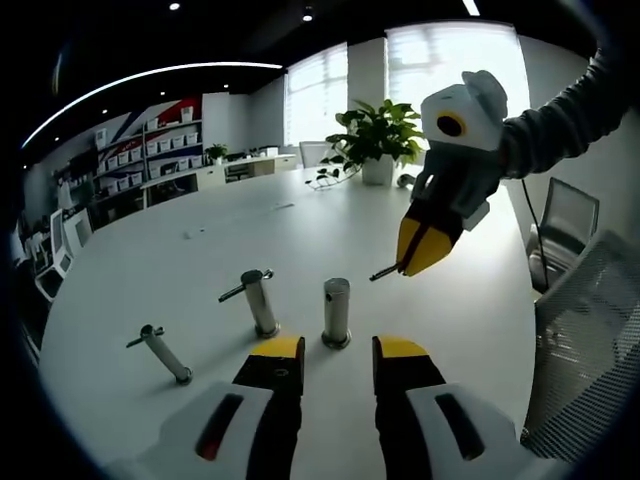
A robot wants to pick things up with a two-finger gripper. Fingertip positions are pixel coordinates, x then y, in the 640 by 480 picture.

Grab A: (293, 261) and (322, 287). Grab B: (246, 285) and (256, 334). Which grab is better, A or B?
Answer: B

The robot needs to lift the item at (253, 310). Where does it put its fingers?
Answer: [[231, 300], [288, 311]]

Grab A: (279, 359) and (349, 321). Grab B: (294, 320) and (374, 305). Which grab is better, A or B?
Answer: B

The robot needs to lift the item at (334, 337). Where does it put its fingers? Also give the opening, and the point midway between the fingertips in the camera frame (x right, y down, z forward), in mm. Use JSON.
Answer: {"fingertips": [[321, 294], [354, 336]], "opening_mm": 55, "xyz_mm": [2, 56, 165]}

